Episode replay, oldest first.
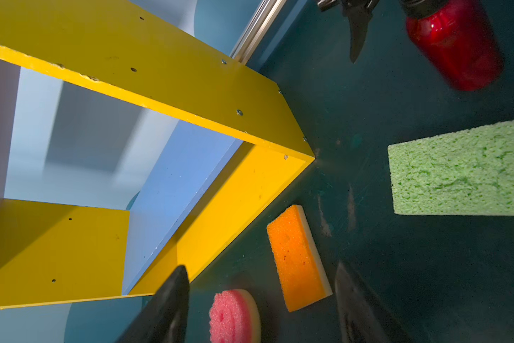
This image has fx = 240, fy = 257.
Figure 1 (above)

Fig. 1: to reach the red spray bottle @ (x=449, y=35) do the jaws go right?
Yes
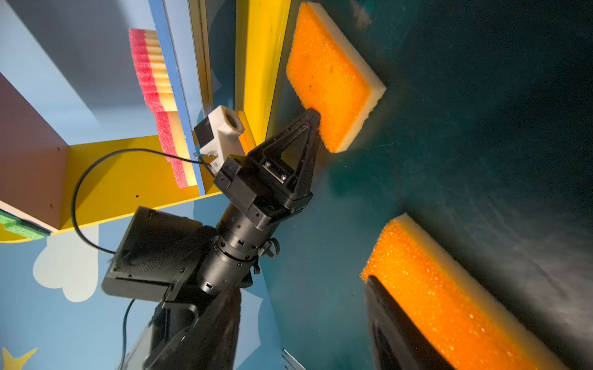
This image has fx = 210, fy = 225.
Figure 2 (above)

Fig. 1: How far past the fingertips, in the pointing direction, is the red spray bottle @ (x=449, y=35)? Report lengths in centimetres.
Approximately 14.0 cm
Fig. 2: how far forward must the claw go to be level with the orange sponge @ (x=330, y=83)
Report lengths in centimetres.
Approximately 12.6 cm
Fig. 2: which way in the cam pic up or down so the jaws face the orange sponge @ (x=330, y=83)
Up
